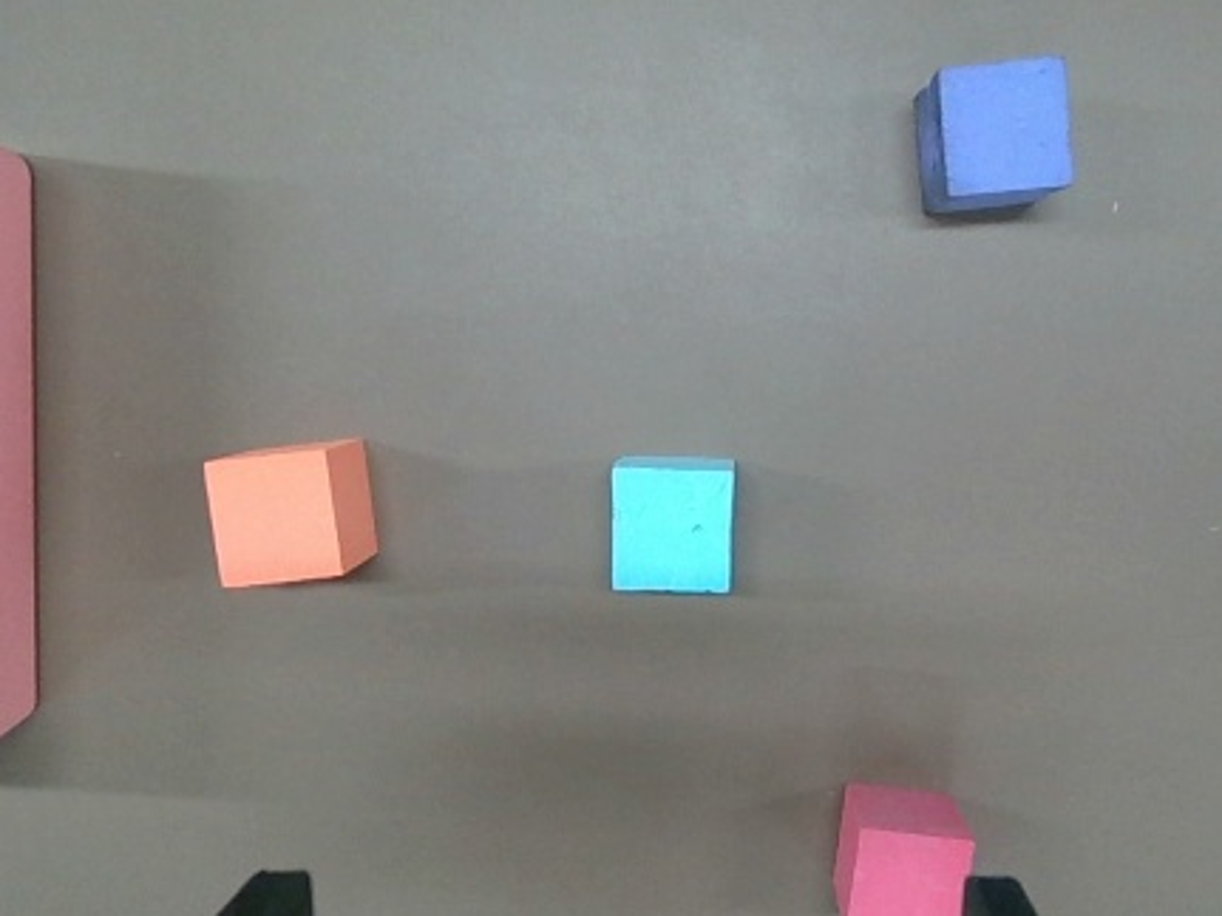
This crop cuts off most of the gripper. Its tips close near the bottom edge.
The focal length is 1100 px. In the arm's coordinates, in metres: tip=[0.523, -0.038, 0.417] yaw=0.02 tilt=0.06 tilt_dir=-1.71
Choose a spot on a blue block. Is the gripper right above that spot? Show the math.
Blue block: pixel (676, 503)
Going straight down, the gripper lands at: (698, 501)
Error right in the picture ≈ -0.011 m
Error up in the picture ≈ -0.001 m
Picture right, in the arm's axes = (cos(yaw), sin(yaw)) = (cos(0.02), sin(0.02)) = (1.000, 0.020)
Picture up, in the arm's axes = (-sin(yaw), cos(yaw)) = (-0.020, 1.000)
Move = error right × picture right + error up × picture up = -0.011 × (1.000, 0.020) + (-0.001) × (-0.020, 1.000) = (-0.011, -0.001) m
New position = tip + move = (0.523, -0.038) + (-0.011, -0.001) = (0.512, -0.039) m
Length of the move = √((-0.011)² + (-0.001)²) = 0.011 m
Lined up (within 0.02 m)? 0.011 < 0.02, so yes
